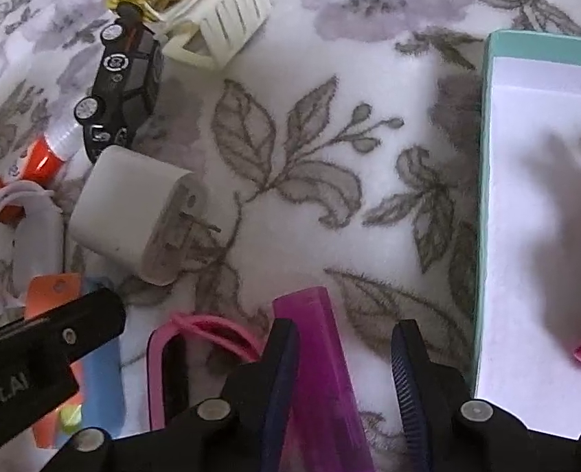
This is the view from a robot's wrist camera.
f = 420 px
Measure the spot at pixel 257,156 to the spot at pixel 17,0, straight line.
A. 65 cm
B. 33 cm
C. 46 cm
D. 91 cm
B.

Measure the spot at pixel 42,144 to the spot at pixel 149,405, straight line.
A. 13 cm
B. 26 cm
C. 19 cm
D. 37 cm
A.

Measure the spot at pixel 29,462 to the spot at pixel 276,71, straight line.
A. 22 cm
B. 35 cm
A.

Which is nearer to the camera, would you say: the spot at pixel 17,0 or the spot at pixel 276,71?
A. the spot at pixel 276,71
B. the spot at pixel 17,0
A.

Depth estimate for the spot at pixel 257,156, please.
A. 8 cm
B. 16 cm
C. 31 cm
B.

So which is further, the spot at pixel 149,405 or the spot at pixel 29,462?
A. the spot at pixel 149,405
B. the spot at pixel 29,462
B.

depth of the spot at pixel 42,144
A. 6 cm
B. 10 cm
C. 18 cm
C.

